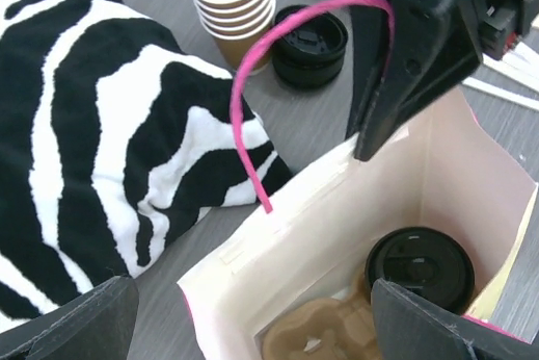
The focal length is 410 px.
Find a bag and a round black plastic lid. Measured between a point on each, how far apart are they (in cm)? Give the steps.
Bag: at (440, 176), depth ≈ 30.9 cm
Round black plastic lid: at (420, 259), depth ≈ 33.8 cm
Offset across the image ≈ 6.5 cm
Depth offset = 33.8 − 30.9 = 2.9 cm
Total distance = √(offset across the image² + depth offset²) = √(6.5² + 2.9²) = 7.1 cm
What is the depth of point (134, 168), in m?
0.388
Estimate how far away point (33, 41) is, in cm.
38.5
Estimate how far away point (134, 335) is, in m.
0.481
